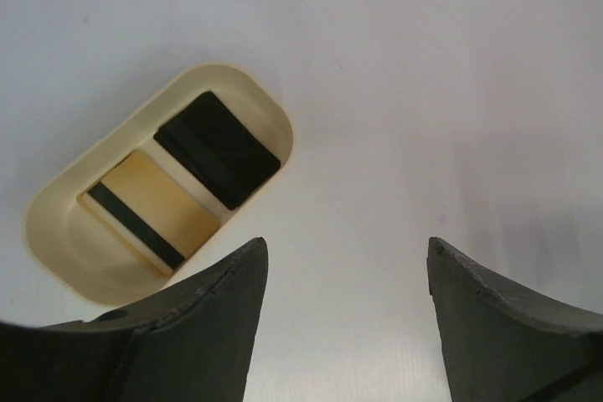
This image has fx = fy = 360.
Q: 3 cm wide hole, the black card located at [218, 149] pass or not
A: no
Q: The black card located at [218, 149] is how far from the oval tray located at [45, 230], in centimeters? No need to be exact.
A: about 13 cm
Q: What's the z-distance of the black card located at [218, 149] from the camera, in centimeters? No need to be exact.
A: about 30 cm
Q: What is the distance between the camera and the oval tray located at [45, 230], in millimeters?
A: about 250 mm
